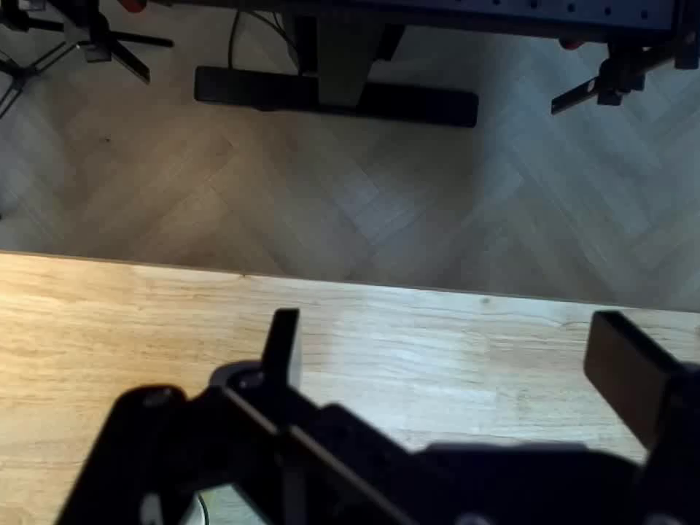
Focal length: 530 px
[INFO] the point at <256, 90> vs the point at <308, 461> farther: point at <256, 90>
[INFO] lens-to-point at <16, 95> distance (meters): 1.30
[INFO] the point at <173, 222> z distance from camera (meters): 1.36
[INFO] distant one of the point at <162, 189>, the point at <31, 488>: point at <162, 189>
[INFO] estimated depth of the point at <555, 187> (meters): 1.42
